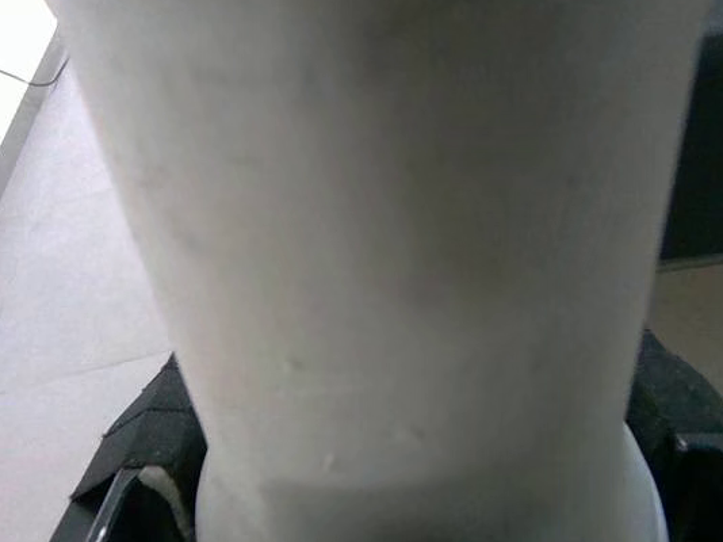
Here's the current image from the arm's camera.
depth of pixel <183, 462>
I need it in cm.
around 6.4 cm
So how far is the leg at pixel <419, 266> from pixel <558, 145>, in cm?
around 1.5 cm
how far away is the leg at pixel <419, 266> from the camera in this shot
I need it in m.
around 0.047 m
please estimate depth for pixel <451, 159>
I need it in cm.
around 4.3 cm
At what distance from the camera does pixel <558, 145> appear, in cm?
around 4.5 cm
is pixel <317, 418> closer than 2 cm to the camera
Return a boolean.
false
